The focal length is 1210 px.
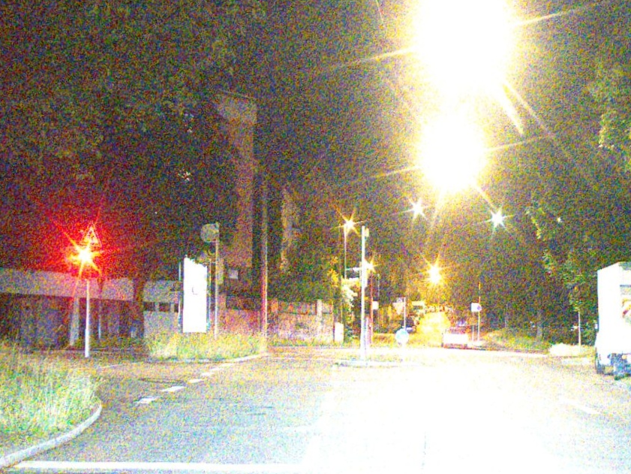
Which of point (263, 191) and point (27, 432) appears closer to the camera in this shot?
point (27, 432)

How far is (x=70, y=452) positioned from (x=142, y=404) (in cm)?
725

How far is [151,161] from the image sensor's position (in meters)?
51.9

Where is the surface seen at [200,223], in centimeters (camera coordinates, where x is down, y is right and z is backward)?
(-49, -461, -5042)

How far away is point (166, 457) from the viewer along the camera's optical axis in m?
13.5

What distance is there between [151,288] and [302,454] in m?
50.9

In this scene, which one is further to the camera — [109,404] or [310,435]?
[109,404]

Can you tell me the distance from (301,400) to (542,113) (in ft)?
78.3

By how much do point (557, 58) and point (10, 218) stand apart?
65.3 ft

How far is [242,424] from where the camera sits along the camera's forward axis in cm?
1758

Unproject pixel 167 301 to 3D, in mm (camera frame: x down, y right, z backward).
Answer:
(3258, -7690, -65047)

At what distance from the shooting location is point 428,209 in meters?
72.3

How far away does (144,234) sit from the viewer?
4908cm

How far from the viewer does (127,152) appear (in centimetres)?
5114

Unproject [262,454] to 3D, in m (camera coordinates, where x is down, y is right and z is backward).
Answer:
(2.39, -0.62, -14.05)

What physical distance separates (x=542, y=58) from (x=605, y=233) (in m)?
6.48

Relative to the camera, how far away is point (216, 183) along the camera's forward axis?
169 feet

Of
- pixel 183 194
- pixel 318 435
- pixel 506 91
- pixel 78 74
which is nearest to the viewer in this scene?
pixel 318 435

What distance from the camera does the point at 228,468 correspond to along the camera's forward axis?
41.4 feet

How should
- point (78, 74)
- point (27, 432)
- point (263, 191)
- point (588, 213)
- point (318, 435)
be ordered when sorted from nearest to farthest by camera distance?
1. point (27, 432)
2. point (318, 435)
3. point (78, 74)
4. point (588, 213)
5. point (263, 191)

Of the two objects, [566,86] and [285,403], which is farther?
[566,86]

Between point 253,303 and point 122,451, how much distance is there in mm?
55168

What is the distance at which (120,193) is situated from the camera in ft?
163
